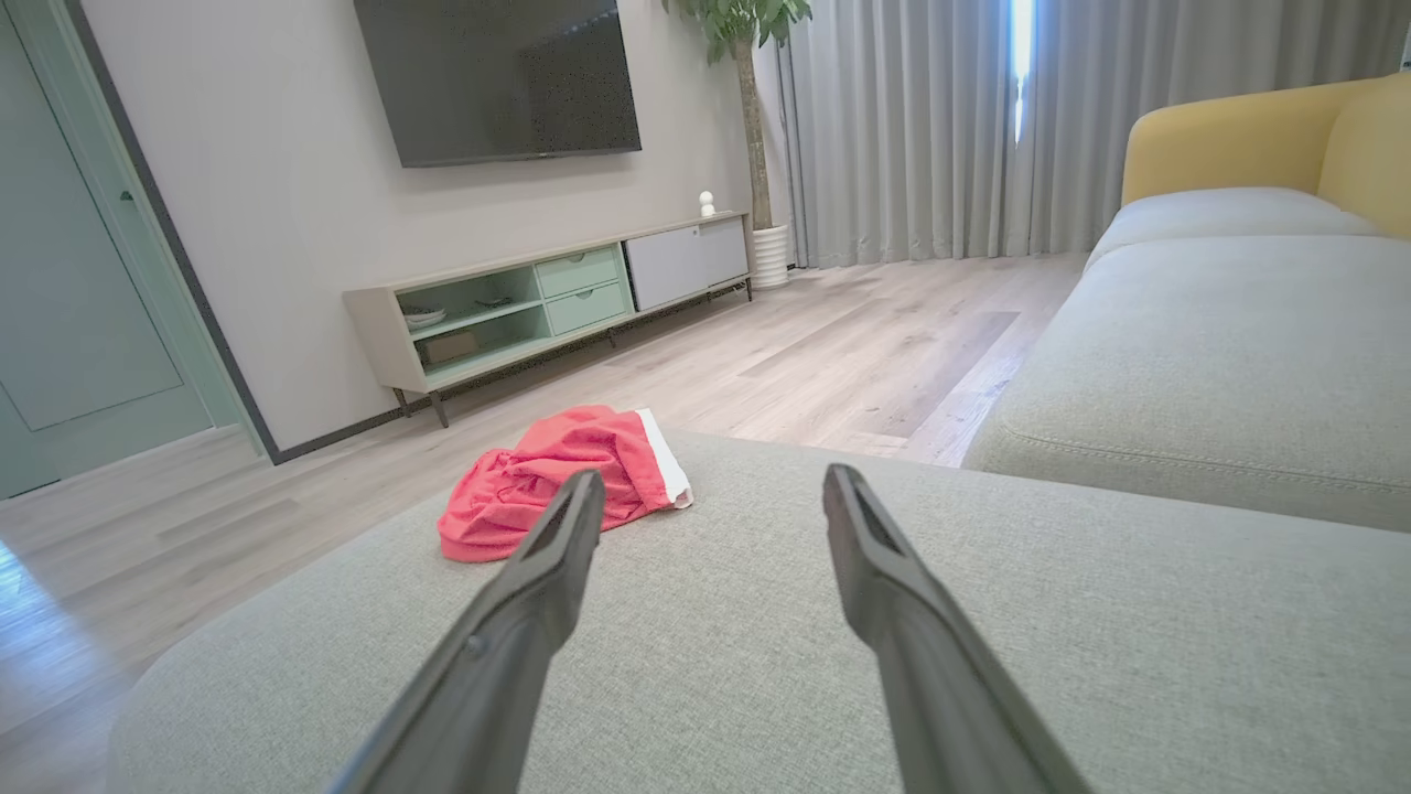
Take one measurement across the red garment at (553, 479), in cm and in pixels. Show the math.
Actual span ≈ 17.8 cm
Edges: (446, 511), (666, 446)
Apparent span = √((666 − 446)² + (511 − 446)²) = 229 px
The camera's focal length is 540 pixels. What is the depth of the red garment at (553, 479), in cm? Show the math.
Depth = focal length × actual span ÷ apparent span = 540 × 17.8 ÷ 229 = 42.0 cm
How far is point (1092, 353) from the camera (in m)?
0.618
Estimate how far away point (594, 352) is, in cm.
258.3
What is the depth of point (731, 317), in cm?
284.8
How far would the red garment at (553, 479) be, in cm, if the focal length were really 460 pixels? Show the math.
Depth = focal length × actual span ÷ apparent span = 460 × 17.8 ÷ 229 = 35.8 cm
